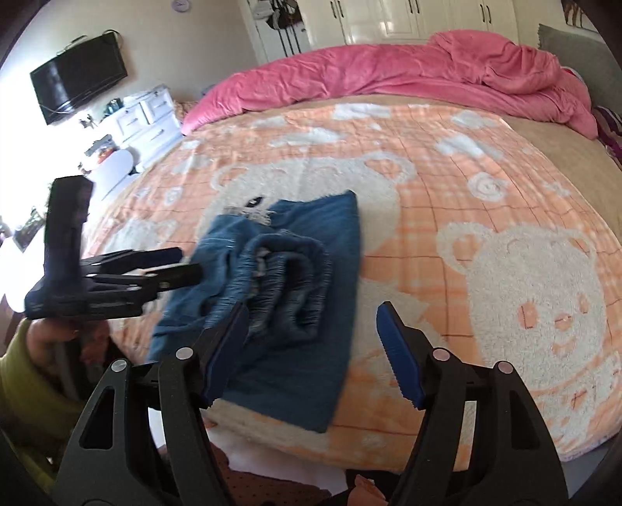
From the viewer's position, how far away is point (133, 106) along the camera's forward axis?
1.045 m

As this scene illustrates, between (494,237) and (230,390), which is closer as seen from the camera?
(230,390)

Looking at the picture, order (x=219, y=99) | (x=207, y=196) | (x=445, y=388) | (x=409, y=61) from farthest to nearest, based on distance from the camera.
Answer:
1. (x=219, y=99)
2. (x=409, y=61)
3. (x=207, y=196)
4. (x=445, y=388)

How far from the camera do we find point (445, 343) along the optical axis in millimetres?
152

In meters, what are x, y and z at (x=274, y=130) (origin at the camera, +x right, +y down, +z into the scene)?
(-0.091, -0.302, 0.559)

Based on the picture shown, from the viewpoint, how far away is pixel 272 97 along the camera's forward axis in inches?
29.91

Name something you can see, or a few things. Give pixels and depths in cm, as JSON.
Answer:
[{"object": "white dresser", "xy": [144, 120], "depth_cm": 115.9}]

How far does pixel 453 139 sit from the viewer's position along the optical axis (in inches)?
13.94

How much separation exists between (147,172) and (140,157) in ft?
2.928

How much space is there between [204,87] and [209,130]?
1.867 meters

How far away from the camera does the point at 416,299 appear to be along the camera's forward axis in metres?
0.187

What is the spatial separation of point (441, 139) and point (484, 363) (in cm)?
39.1

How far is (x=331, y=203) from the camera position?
0.256m

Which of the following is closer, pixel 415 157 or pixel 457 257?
pixel 457 257

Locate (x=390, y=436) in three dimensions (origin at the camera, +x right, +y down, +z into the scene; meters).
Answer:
(0.058, 0.135, 0.126)

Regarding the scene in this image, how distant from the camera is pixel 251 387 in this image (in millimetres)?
166

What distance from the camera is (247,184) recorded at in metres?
0.396

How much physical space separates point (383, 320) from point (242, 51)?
356.4 cm
